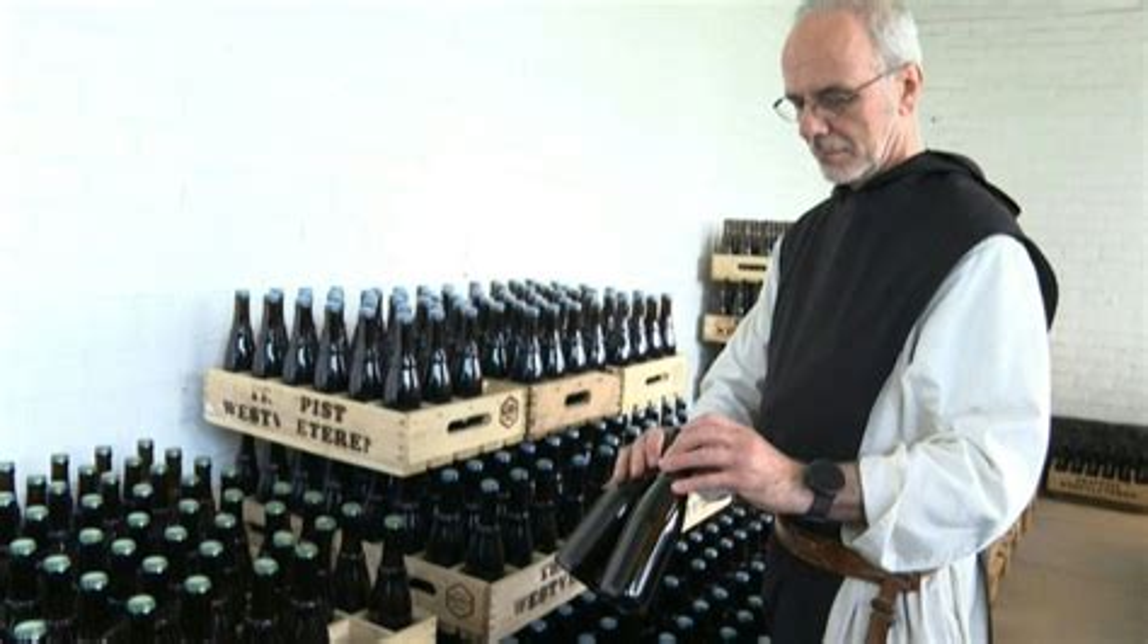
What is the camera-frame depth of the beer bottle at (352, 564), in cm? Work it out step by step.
Edges: (360, 504), (345, 612)
True span across the line of sight: about 23.1 cm
Span in the image = sqrt((360 - 345)^2 + (612 - 504)^2) = 109 px
Focal length: about 920 px
Distance from the camera = focal length * true span / span in the image = 920 * 23.1 / 109 = 195.0 cm
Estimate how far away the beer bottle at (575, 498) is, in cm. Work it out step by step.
Edges: (574, 453), (567, 535)
True span across the line of sight: about 22.4 cm
Span in the image = sqrt((574 - 567)^2 + (535 - 453)^2) = 82 px
Distance from the camera = focal length * true span / span in the image = 920 * 22.4 / 82 = 251.3 cm
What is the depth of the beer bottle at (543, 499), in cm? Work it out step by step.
Edges: (542, 458), (546, 552)
True span across the line of sight: about 24.0 cm
Span in the image = sqrt((546 - 542)^2 + (552 - 458)^2) = 94 px
Distance from the camera = focal length * true span / span in the image = 920 * 24.0 / 94 = 234.9 cm
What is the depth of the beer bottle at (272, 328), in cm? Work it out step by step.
Edges: (279, 289), (267, 378)
True span across the line of sight: about 22.4 cm
Span in the image = sqrt((279 - 267)^2 + (378 - 289)^2) = 90 px
Distance from the camera = focal length * true span / span in the image = 920 * 22.4 / 90 = 229.0 cm
